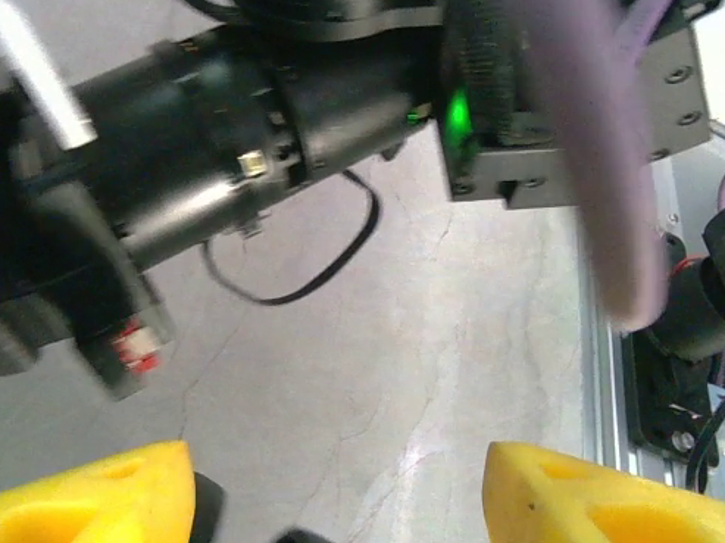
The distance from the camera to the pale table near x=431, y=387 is 35.0cm.
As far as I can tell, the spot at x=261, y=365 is 31.1cm from the camera.
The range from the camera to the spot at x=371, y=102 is 15.5cm.
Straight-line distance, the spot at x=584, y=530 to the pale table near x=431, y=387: 28.8cm.
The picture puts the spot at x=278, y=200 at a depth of 16.2cm.
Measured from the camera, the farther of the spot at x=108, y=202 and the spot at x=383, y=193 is the spot at x=383, y=193.
